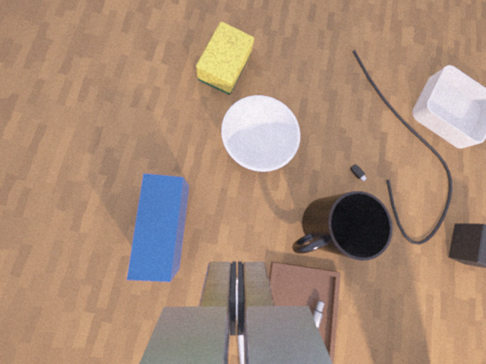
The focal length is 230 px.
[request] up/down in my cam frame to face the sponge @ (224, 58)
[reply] Up
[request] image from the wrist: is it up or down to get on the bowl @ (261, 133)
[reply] Up
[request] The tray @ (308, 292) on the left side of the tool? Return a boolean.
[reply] False
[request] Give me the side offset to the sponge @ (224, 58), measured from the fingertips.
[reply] Left 0.017 m
